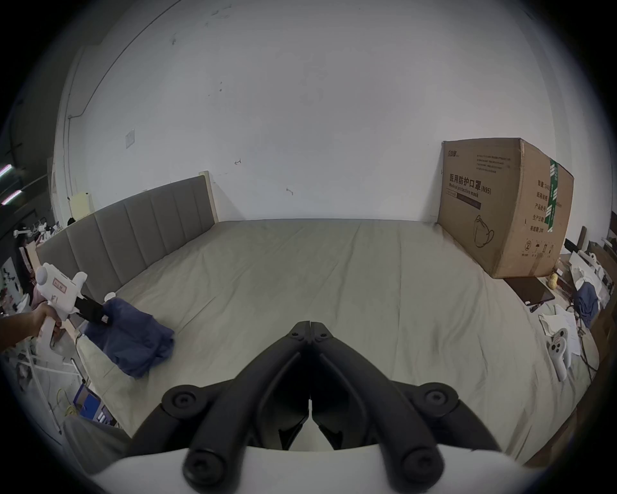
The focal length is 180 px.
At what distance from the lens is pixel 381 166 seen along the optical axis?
2.978 feet

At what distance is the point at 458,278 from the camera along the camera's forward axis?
466 mm

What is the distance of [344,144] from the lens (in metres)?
0.898

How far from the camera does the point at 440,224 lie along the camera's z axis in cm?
91.7

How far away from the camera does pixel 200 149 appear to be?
1053 millimetres

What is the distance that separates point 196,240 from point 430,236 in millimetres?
1271

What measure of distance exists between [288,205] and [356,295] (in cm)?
80.9

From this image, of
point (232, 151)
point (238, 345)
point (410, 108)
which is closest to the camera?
point (238, 345)

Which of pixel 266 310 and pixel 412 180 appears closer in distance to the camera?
pixel 266 310

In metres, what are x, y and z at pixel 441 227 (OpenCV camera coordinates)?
(0.779, -0.118, 0.882)

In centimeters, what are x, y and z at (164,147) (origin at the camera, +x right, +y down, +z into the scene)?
(-122.5, -85.1, 108.3)

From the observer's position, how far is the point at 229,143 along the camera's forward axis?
1.005m

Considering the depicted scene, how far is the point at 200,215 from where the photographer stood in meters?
1.062

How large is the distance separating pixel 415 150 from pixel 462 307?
862 millimetres

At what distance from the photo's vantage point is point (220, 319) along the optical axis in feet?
1.330

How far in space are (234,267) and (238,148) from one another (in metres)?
0.819

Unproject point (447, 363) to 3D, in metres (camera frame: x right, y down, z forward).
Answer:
(0.273, 0.228, 0.243)

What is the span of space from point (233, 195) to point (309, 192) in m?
0.534

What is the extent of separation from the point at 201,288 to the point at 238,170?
2.789ft

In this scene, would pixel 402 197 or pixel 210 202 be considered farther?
pixel 210 202

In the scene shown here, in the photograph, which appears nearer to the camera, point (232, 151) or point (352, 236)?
point (352, 236)

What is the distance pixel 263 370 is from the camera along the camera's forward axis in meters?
0.063

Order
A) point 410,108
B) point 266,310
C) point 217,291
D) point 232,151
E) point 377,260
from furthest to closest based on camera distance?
point 232,151
point 410,108
point 377,260
point 217,291
point 266,310
